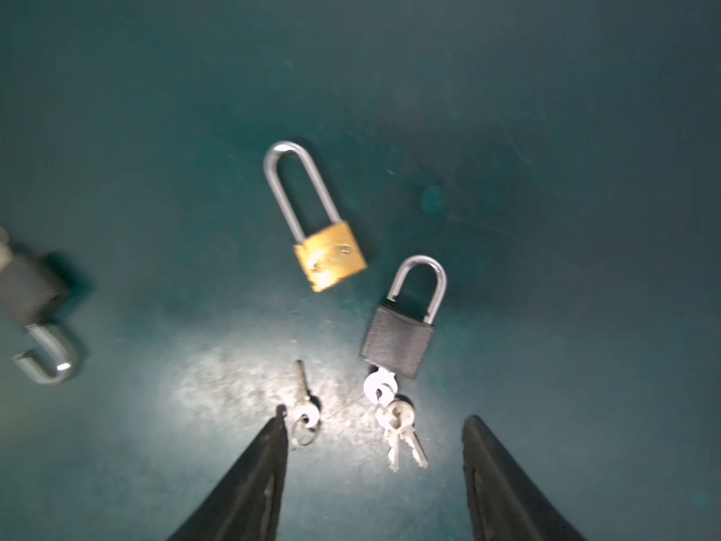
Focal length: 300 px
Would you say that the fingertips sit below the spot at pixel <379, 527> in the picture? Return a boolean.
false
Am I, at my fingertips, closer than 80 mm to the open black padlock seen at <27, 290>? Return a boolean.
false
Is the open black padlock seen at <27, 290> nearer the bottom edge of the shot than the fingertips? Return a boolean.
false
